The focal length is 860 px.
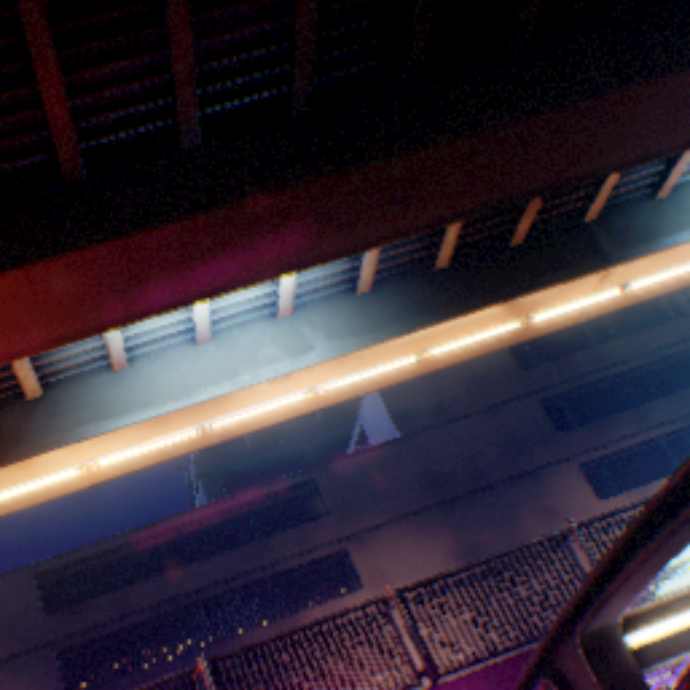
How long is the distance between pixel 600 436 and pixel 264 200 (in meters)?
26.3

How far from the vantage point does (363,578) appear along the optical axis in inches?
1231

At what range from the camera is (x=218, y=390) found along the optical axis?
16660mm

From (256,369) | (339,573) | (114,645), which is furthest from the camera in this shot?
(339,573)

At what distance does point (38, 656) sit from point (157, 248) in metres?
21.9

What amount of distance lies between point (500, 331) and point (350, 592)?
604 inches

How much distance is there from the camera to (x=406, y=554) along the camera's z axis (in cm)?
3197

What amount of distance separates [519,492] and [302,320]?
18.7m

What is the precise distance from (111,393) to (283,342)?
11.8ft

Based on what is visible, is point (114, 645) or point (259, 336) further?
point (114, 645)

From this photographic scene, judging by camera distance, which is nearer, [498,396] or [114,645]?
[114,645]

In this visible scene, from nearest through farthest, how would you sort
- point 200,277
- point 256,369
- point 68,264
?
point 68,264, point 200,277, point 256,369

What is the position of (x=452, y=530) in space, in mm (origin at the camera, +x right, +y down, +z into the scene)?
(3788, 7052, 32684)

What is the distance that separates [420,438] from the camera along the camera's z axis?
113 ft

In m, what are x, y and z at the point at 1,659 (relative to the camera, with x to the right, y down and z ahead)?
(-12.13, 11.12, 28.02)

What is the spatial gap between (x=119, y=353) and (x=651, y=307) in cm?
2953

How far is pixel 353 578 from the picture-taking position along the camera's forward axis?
32.2m

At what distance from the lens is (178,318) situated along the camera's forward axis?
16.5m

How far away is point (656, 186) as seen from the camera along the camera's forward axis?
2022 centimetres

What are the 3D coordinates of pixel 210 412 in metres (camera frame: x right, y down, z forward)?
(-2.77, 1.40, 17.02)

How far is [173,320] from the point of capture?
16485 millimetres

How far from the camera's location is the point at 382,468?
110 ft
